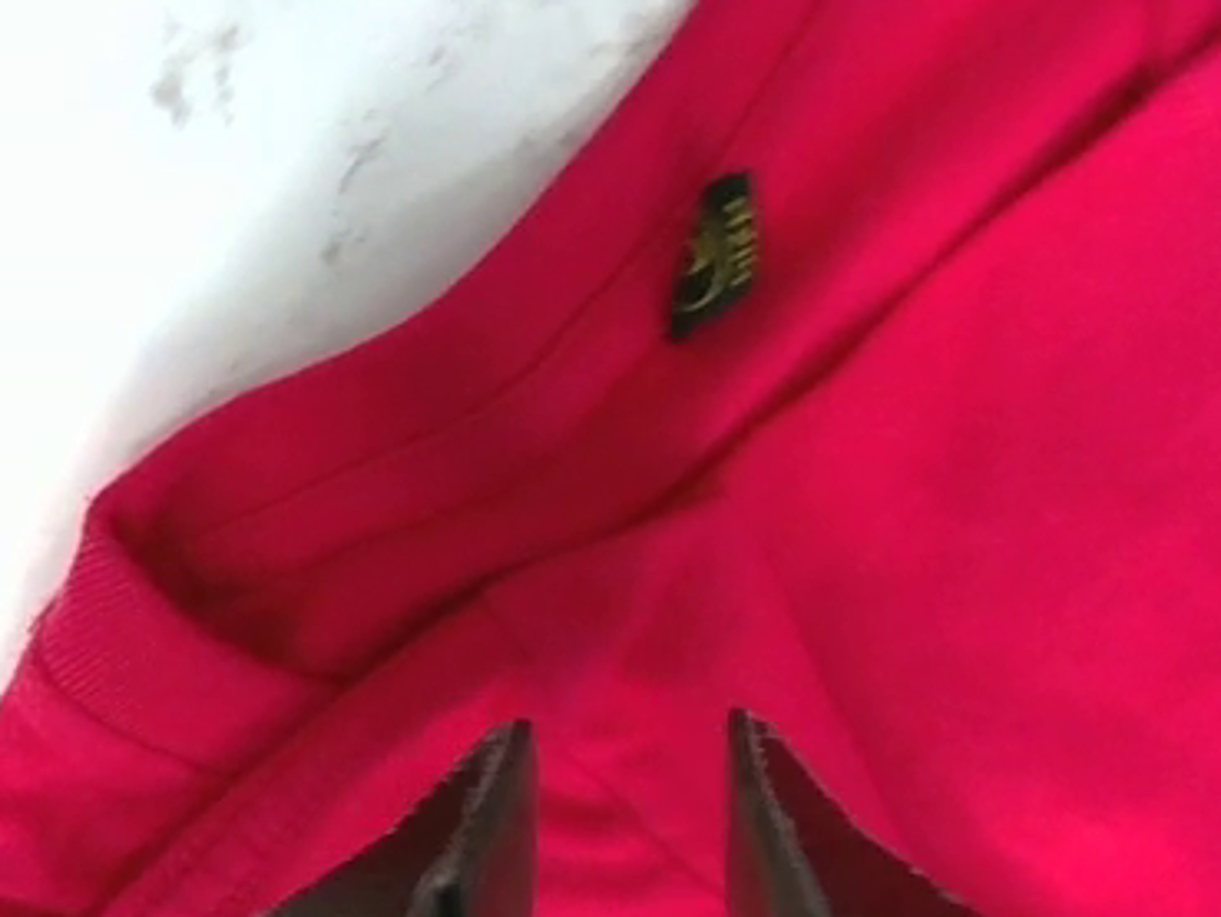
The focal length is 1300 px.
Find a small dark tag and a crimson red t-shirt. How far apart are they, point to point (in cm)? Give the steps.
Small dark tag: at (719, 273), depth ≈ 15.8 cm
Crimson red t-shirt: at (1159, 481), depth ≈ 19.7 cm
Difference across the image ≈ 7.3 cm
Depth difference = 19.7 - 15.8 = 3.9 cm
Straight-line distance = sqrt(difference across the image^2 + depth difference^2) = sqrt(7.3^2 + 3.9^2) = 8.3 cm
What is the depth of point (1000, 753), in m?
0.204
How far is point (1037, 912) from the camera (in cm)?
22.2
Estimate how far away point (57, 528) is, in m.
0.152
